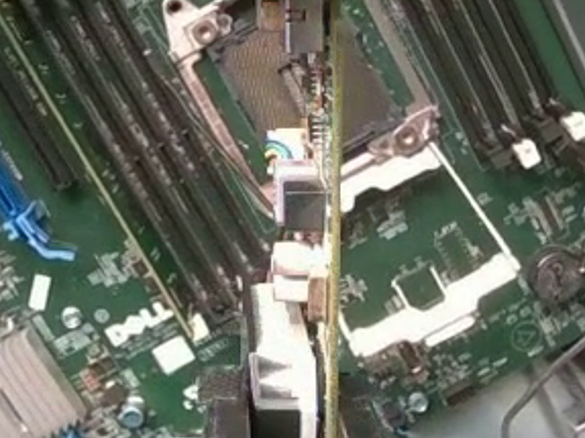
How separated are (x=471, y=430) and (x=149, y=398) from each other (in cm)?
13.5

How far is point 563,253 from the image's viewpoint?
31.8 cm

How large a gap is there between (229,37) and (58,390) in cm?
14.6

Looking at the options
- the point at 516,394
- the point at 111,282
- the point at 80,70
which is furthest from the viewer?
the point at 516,394

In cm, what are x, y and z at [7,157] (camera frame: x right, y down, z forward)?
(-10.5, -2.3, 28.9)

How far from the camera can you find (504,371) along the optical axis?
33.4cm

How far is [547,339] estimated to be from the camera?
1.090 feet

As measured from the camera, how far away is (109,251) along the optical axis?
30.2 centimetres

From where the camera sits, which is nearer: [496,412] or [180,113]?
[180,113]

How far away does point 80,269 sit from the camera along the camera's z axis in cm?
30.3

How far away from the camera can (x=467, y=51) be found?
0.294 meters

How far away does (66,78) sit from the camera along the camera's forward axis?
28.3 centimetres

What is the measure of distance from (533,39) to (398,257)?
0.314ft

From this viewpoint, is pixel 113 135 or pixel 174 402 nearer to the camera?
pixel 113 135

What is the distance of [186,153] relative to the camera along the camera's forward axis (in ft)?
0.954

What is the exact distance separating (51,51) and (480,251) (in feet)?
0.586

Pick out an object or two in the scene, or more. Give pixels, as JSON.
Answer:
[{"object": "thin green circuit-board gpu", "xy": [329, 267]}, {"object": "square processor socket", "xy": [296, 94]}]

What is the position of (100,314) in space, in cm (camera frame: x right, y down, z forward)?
(-7.4, 3.6, 30.8)
